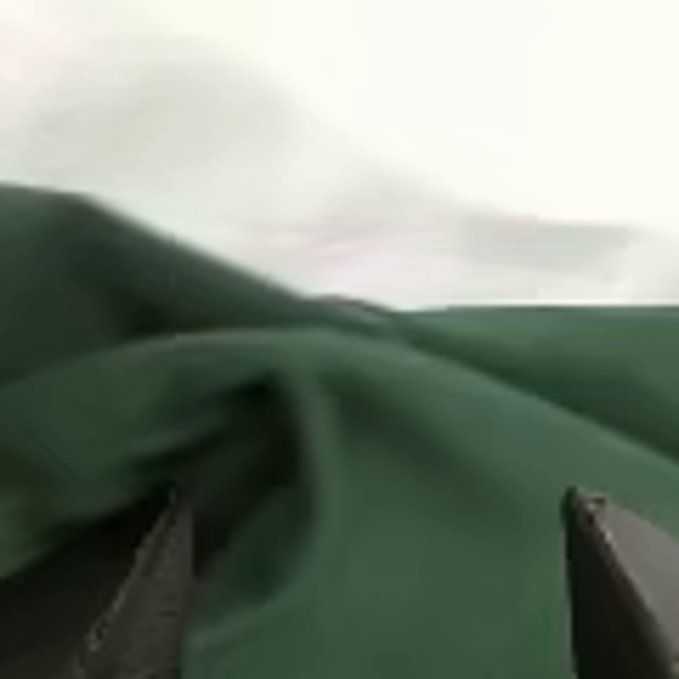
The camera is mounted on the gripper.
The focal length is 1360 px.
- point [647, 42] distance from viewpoint (centimetres): 24.0
- point [432, 36] to point [308, 297] straight line (centimetres): 4.6
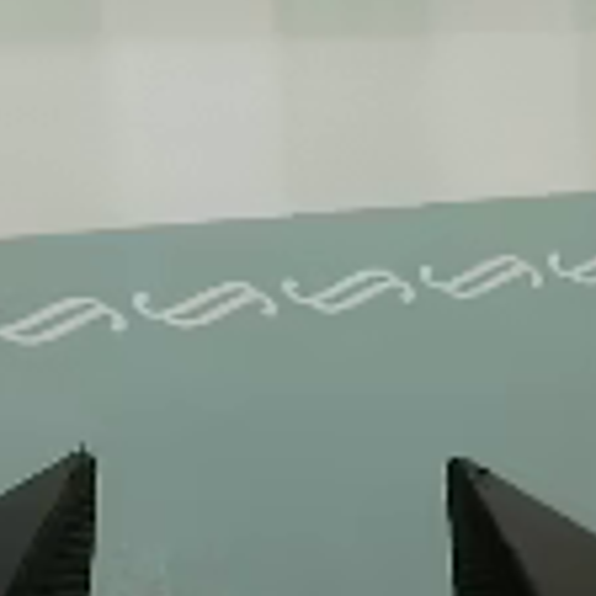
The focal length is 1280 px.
- point [311, 337] distance from viewpoint (centimetres): 29.4
- point [125, 502] to point [130, 236] straight line (centimetres): 5.9
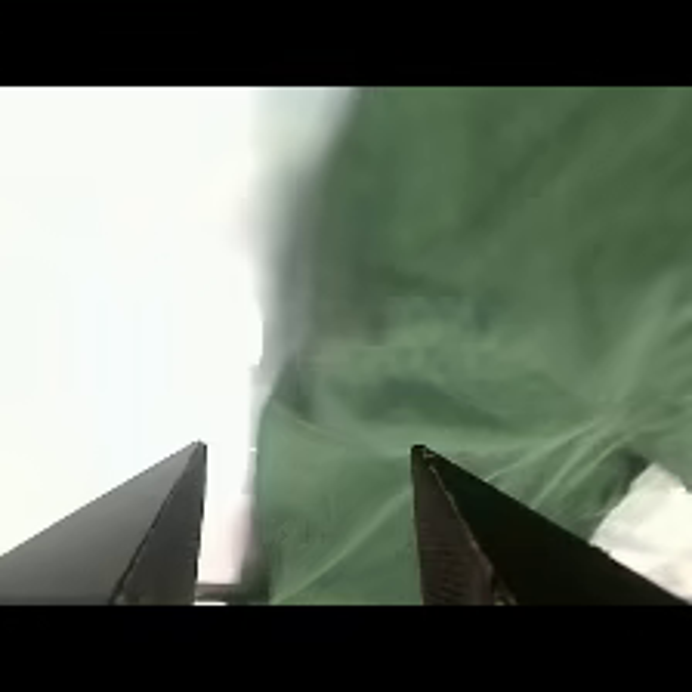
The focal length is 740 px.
- point [112, 122] distance from viewpoint (centimetres): 13.7
- point [112, 122] to point [211, 437] straight line (centimetres): 10.1
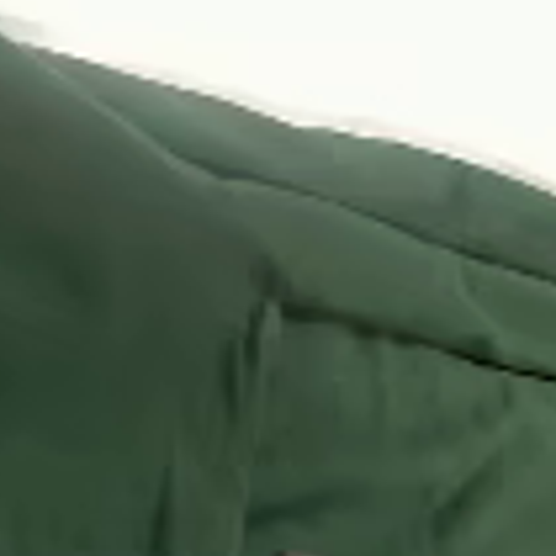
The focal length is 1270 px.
- point [246, 45] distance from viewpoint (centimetres): 41.5
- point [479, 304] to point [510, 76] straight line (centimetres): 9.9
